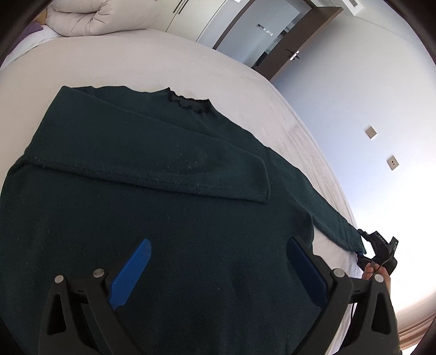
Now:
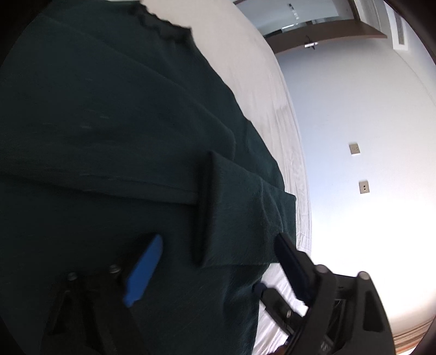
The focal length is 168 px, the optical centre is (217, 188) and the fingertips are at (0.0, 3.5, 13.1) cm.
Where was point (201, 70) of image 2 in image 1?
[227, 126]
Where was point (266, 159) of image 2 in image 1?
[289, 169]
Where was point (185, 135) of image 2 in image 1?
[234, 163]
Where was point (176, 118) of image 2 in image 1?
[226, 156]
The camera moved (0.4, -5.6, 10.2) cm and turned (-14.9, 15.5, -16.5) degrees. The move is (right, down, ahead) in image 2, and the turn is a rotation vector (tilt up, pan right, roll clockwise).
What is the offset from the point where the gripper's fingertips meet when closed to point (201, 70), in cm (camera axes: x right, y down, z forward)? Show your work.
Match in image 1: (227, 126)
Lens distortion: too large to triangulate
Estimated depth ≈ 15.3 cm
Right of the camera ≈ -1.7 cm
Down from the camera ≈ -13.1 cm
Offset = (right, down, depth) - fingertips = (-1.7, -13.1, 15.3) - (0.0, 3.5, 13.1) = (-1.7, -16.6, 2.2) cm
Between the fingers? no
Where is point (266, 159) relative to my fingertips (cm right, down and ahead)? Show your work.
Match in image 1: (289, 169)
Lens distortion: too large to triangulate
Estimated depth ≈ 25.9 cm
Right of the camera ≈ 7.8 cm
Down from the camera ≈ -4.6 cm
Offset = (right, down, depth) - fingertips = (7.8, -4.6, 25.9) - (0.0, 3.5, 13.1) = (7.8, -8.1, 12.8) cm
Between the fingers? no
